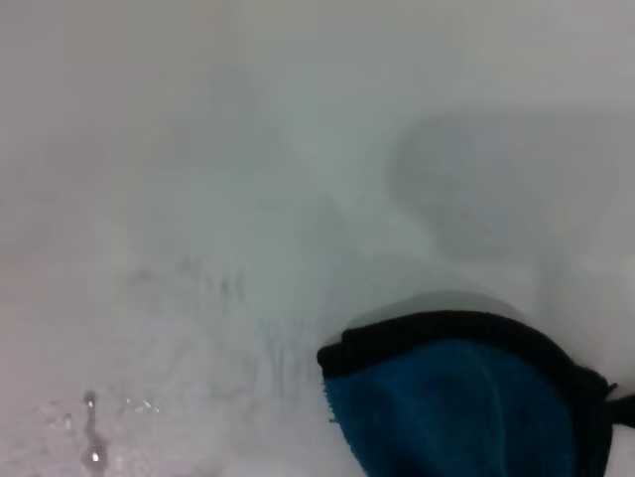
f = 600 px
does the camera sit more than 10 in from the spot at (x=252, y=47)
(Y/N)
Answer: N
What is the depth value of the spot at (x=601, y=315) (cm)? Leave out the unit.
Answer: 21.1
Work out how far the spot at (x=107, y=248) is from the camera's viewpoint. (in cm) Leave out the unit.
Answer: 20.0
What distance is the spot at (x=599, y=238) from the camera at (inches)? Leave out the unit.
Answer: 8.4
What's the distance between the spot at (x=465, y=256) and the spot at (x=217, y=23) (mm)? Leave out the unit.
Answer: 116
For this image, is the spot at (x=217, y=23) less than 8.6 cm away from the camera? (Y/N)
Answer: N
